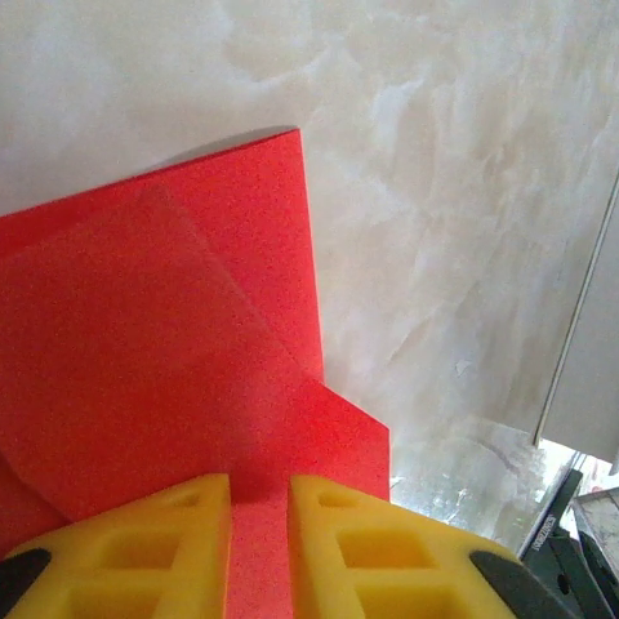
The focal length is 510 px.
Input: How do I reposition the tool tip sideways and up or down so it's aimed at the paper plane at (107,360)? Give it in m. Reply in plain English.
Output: About 0.02 metres to the left and 0.04 metres up.
